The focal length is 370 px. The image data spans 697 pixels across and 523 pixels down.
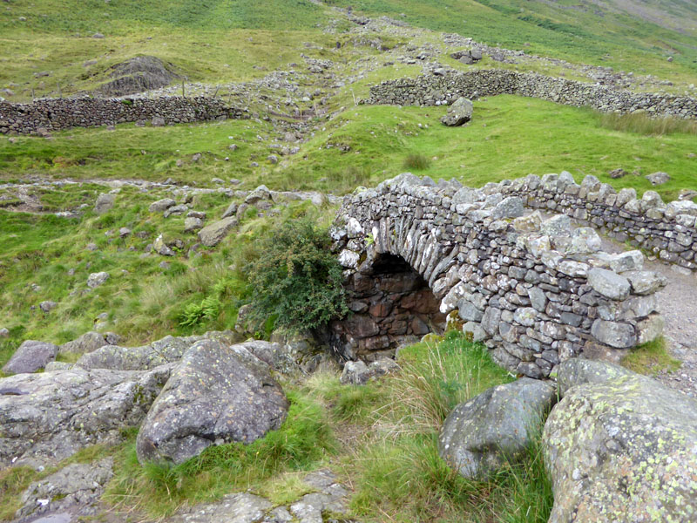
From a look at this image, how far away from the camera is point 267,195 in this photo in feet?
57.5

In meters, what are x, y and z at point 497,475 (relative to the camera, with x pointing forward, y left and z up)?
(3.39, -1.35, -1.95)

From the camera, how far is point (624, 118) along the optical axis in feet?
69.4

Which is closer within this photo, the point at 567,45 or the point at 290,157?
the point at 290,157

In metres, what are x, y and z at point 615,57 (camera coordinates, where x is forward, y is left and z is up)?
(47.47, -34.11, 25.98)

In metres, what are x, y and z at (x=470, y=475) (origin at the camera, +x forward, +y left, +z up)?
(3.55, -1.16, -2.04)

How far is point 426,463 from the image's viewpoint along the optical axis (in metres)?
3.68

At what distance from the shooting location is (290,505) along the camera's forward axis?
369 cm

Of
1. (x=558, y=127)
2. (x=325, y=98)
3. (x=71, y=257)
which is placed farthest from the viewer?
(x=325, y=98)

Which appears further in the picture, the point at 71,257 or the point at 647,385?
the point at 71,257

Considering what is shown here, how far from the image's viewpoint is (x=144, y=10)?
6650 cm

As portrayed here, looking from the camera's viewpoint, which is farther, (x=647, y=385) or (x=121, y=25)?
(x=121, y=25)

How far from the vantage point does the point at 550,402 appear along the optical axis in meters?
3.79

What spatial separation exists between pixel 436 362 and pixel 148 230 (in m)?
15.3

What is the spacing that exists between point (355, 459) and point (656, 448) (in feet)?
9.75

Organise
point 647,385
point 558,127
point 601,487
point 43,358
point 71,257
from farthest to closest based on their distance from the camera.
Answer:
point 558,127
point 71,257
point 43,358
point 647,385
point 601,487

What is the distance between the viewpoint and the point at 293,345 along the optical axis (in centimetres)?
1058

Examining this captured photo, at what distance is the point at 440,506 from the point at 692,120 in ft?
85.2

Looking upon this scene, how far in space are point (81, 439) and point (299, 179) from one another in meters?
17.0

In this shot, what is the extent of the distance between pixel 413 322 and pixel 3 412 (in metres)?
9.90

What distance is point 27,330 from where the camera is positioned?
12.1 m

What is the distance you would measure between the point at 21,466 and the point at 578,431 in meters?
5.93

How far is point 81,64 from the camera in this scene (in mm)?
40844
